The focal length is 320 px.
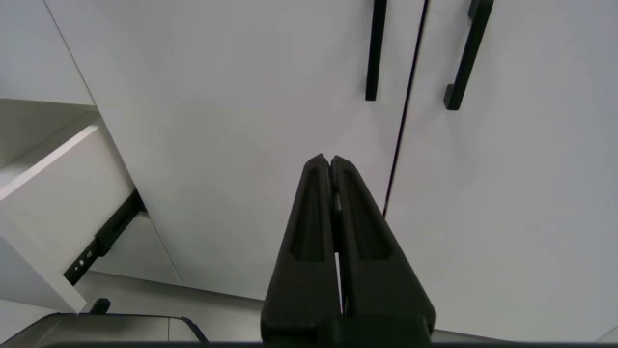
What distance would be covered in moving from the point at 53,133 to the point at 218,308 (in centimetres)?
51.1

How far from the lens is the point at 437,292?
1.605ft

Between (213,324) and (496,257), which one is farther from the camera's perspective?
(213,324)

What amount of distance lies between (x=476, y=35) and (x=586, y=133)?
6.08 inches

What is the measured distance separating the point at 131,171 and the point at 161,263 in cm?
23.9

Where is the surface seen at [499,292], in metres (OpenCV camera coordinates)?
(0.278, 0.171, 0.459)

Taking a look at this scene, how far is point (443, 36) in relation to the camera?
26.1cm

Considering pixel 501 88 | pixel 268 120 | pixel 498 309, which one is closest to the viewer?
pixel 501 88

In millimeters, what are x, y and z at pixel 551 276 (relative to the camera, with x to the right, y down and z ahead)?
(321, 134, 416)

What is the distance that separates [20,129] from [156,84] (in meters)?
0.47

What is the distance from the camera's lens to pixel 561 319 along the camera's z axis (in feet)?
1.55

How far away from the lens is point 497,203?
0.36m

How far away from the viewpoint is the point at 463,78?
0.26 metres

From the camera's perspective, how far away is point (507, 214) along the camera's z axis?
0.36 m

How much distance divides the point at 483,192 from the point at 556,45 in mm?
160

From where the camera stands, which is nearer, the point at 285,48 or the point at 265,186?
the point at 285,48

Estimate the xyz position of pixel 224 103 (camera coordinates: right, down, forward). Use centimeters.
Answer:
(-9.2, -7.8, 34.9)

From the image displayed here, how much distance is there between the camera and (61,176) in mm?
389

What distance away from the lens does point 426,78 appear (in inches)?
11.22

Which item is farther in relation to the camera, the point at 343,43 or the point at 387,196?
the point at 387,196

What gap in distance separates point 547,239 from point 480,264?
86mm

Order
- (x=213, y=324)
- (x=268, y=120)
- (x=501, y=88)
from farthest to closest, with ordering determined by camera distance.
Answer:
1. (x=213, y=324)
2. (x=268, y=120)
3. (x=501, y=88)

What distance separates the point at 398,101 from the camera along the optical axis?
304 millimetres
